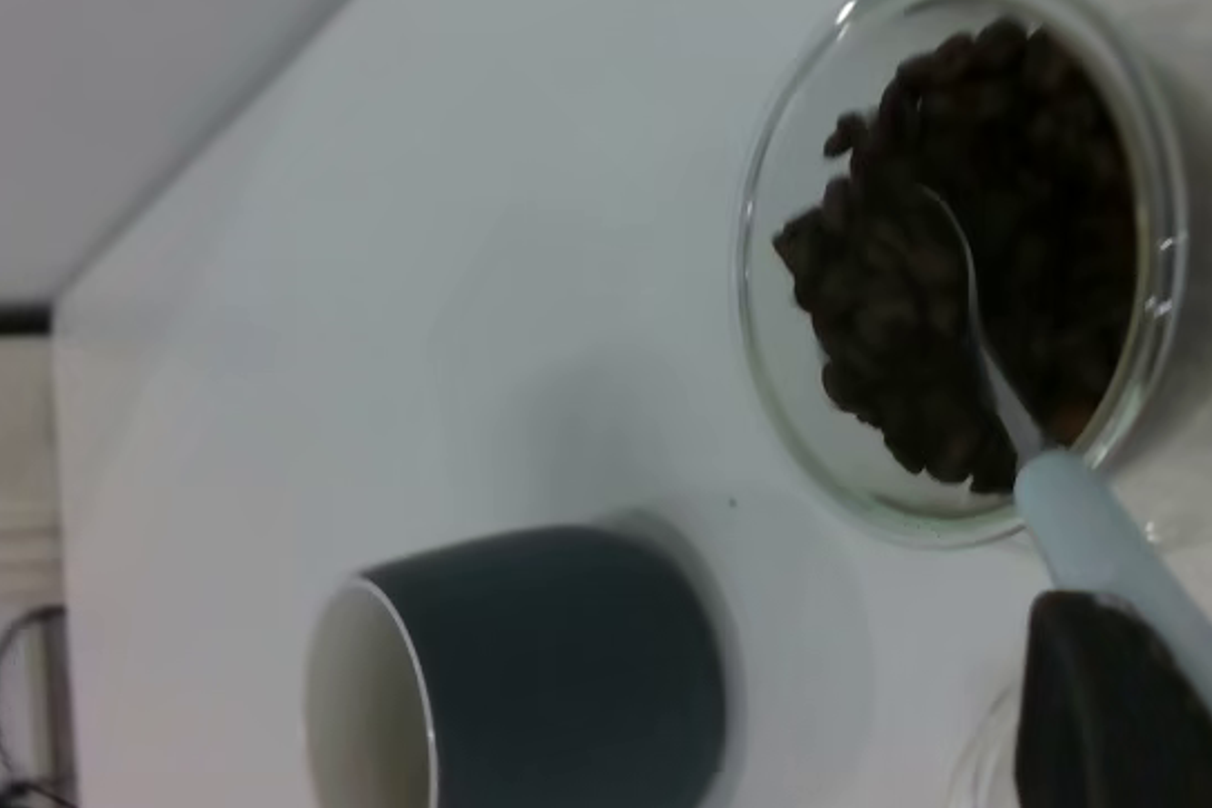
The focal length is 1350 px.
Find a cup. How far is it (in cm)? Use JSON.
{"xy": [516, 686], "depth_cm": 31.7}
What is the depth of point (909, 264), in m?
0.218
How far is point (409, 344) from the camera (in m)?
0.499
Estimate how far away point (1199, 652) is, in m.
0.114
